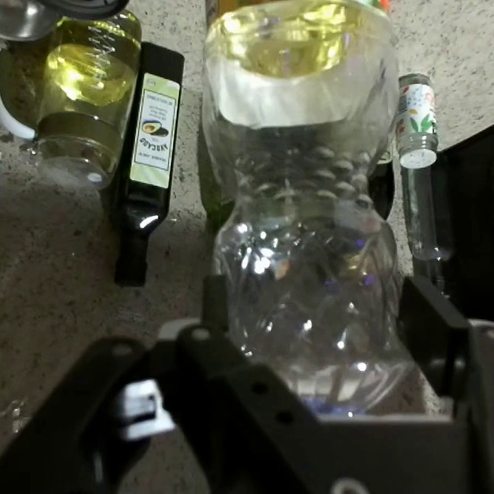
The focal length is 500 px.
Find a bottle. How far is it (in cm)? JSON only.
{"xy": [148, 151], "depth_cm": 52.3}
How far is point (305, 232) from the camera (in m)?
0.18
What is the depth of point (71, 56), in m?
0.48
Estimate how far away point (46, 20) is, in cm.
49.6
